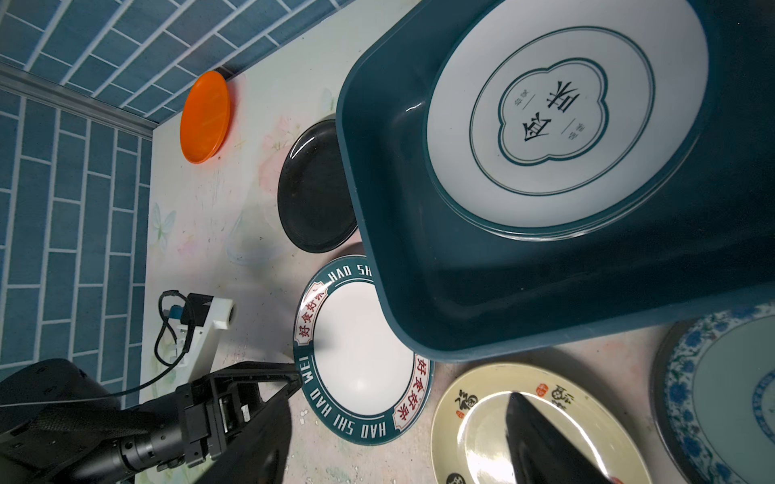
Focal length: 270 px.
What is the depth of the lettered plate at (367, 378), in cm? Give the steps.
Physical span ≈ 18.0 cm
Edge pixels: (308, 284), (402, 433)
Apparent span = √((402 - 308)² + (433 - 284)²) = 176 px
Depth = focal length · physical span / apparent span = 270 · 18.0 / 176 = 27.6 cm
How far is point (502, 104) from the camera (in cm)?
21.7
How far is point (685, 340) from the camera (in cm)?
17.5
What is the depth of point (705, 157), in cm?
18.3
